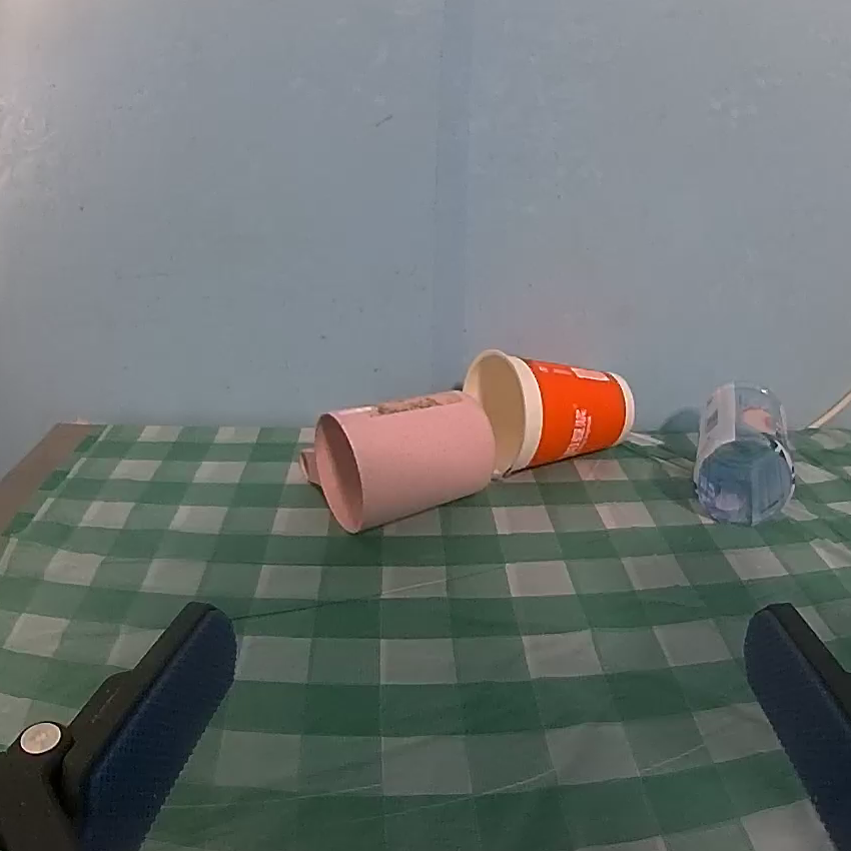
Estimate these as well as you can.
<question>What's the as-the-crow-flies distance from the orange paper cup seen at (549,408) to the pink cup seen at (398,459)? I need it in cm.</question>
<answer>roughly 11.4 cm</answer>
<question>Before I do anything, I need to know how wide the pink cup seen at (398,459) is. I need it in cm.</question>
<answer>roughly 6.7 cm</answer>
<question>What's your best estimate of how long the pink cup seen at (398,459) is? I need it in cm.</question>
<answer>roughly 12.1 cm</answer>
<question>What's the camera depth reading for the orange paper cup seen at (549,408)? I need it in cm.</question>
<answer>roughly 40.8 cm</answer>
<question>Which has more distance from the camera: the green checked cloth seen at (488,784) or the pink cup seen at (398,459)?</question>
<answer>the pink cup</answer>
